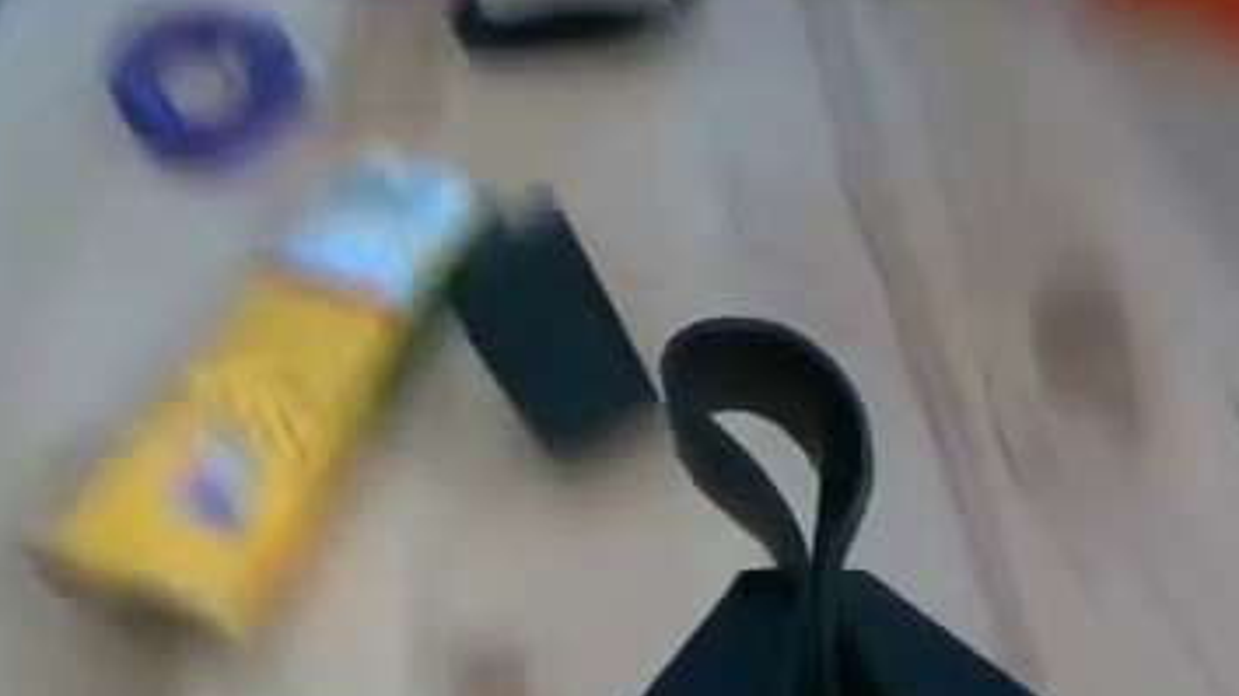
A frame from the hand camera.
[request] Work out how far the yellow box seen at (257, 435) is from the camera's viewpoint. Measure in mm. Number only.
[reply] 186
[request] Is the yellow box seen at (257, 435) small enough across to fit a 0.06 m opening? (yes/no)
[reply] yes
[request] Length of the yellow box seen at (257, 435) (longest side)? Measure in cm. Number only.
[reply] 9.7
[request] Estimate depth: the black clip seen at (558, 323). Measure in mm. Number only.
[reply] 183
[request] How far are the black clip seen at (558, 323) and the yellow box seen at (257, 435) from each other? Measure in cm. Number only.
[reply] 5.3
